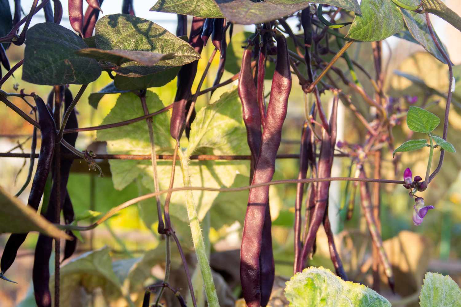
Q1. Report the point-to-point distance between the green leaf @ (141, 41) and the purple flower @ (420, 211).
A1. approx 21.3 cm

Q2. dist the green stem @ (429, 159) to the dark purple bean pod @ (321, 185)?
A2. They're about 9.8 cm apart.

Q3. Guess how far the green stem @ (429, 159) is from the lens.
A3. Estimated at 33.4 cm.

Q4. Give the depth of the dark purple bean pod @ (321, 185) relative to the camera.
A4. The camera is 41.3 cm from the dark purple bean pod @ (321, 185).

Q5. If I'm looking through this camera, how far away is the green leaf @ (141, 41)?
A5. Maybe 35.4 cm.

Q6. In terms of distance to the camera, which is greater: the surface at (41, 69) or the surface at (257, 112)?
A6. Probably the surface at (257, 112).

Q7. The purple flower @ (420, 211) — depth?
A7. About 34.6 cm from the camera.

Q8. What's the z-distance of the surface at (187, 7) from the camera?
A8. Depth: 32.7 cm.

